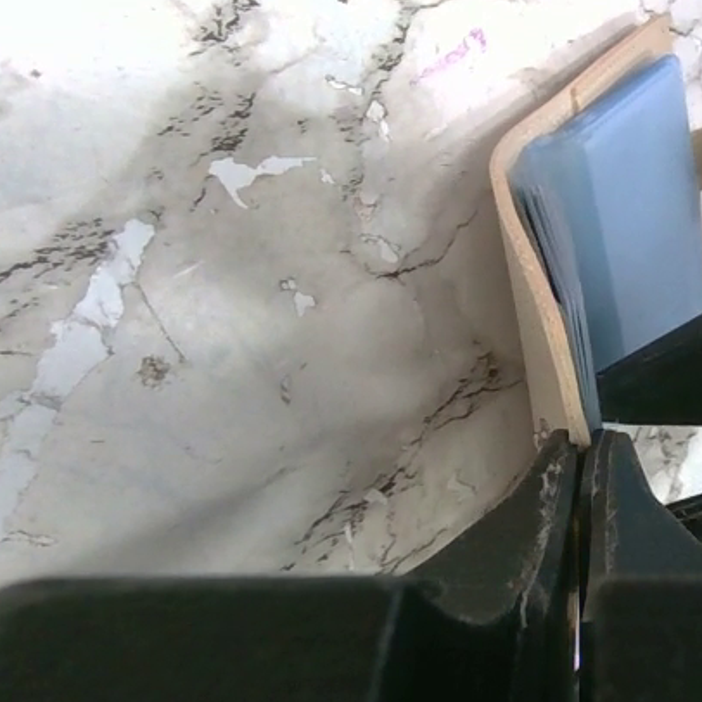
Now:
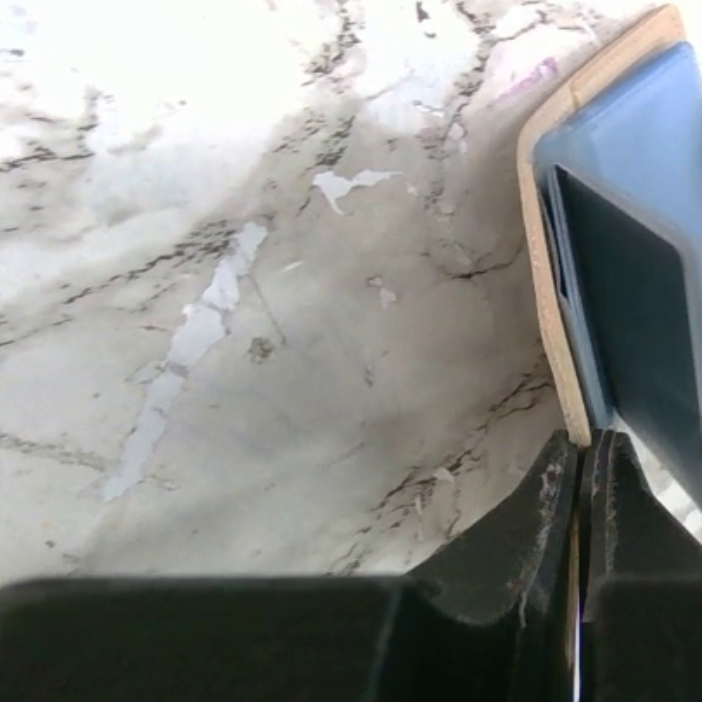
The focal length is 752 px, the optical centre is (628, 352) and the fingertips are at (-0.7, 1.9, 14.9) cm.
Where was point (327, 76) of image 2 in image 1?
[221, 45]
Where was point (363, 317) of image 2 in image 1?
[277, 326]
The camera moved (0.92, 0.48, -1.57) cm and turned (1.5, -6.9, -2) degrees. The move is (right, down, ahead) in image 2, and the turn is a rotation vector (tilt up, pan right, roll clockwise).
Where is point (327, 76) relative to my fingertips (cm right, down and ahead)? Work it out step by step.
In image 1: (221, 45)
Lens distortion: small, but the shift is too small to rely on once the turn is undone
Depth by eye ~ 15.9 cm
Right of the camera = (x - centre x) * depth / focal length = (327 - 628) * 15.9 / 752 = -6.4 cm
Down from the camera = (y - centre y) * depth / focal length = (76 - 352) * 15.9 / 752 = -5.8 cm
From the fingertips = (right, down, depth) - fingertips = (-6.4, -5.8, 15.9) - (-0.7, 1.9, 14.9) = (-5.7, -7.7, 1.0) cm
Between the fingers? no
